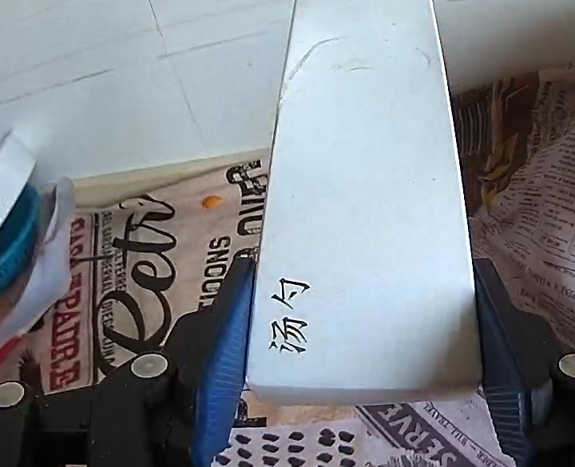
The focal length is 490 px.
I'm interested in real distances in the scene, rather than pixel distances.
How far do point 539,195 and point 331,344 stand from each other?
0.298 metres

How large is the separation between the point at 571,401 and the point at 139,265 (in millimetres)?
474

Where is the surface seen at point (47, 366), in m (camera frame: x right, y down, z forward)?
(-0.234, 0.136, 0.427)

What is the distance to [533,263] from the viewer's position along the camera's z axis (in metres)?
0.321

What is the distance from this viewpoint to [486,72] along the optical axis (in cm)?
41.6

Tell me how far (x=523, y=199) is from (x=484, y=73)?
13.9 cm

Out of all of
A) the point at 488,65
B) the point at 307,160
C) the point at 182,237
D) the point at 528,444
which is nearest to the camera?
the point at 528,444

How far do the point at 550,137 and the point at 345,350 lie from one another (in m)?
0.399

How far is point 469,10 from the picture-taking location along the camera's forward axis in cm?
37.8

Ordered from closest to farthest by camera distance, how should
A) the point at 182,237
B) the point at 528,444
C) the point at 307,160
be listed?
1. the point at 528,444
2. the point at 307,160
3. the point at 182,237

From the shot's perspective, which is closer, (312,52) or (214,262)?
(312,52)

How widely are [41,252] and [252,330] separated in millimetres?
434

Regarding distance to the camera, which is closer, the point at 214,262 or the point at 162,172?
the point at 214,262

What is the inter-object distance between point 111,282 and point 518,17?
0.474 meters

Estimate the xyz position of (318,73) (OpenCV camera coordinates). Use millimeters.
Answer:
(8, -46, 137)

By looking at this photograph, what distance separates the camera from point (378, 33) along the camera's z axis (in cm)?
14.1

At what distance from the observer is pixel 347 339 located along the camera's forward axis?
0.104 metres

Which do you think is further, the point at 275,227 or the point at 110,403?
the point at 275,227

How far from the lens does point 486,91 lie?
42.4 cm

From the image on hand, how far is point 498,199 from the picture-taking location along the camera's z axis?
0.407 metres

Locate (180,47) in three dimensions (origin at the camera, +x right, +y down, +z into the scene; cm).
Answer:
(-10.7, -17.3, 44.0)

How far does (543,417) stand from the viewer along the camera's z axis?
0.221 feet

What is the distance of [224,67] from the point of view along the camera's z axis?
450 mm
